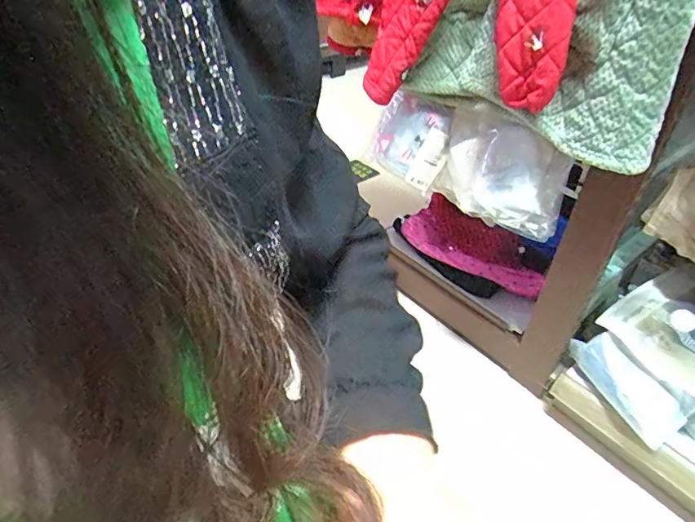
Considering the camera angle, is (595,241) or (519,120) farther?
(595,241)

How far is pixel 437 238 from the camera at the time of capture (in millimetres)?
1140

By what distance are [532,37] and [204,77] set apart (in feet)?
1.744

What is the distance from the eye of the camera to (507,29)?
1.966 feet

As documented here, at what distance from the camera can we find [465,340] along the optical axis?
1.112 metres

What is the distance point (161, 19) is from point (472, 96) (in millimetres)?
687

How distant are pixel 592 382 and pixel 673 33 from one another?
1.989 ft

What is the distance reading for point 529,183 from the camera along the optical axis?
726mm

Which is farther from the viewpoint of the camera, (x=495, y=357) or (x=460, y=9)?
(x=495, y=357)

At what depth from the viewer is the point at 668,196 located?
81.8 cm

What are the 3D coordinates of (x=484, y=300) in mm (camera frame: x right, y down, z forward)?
(306, 89, 1055)

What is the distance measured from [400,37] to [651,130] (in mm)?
371

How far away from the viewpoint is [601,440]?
2.934 ft

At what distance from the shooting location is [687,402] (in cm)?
78.6

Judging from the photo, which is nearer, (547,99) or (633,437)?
(547,99)

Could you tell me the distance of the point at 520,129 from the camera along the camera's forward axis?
72.3cm

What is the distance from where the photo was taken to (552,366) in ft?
3.146

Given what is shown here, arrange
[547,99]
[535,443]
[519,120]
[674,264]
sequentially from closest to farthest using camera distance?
[547,99] → [519,120] → [674,264] → [535,443]

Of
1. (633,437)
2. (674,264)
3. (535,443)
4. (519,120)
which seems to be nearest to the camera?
(519,120)

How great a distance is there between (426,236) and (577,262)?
35.3cm

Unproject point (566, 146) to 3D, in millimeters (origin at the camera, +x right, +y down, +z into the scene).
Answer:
(301, -157, 646)

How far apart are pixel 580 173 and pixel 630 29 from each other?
22.2 centimetres

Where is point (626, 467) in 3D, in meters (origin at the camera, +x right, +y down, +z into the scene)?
(0.518, 0.384, 0.873)
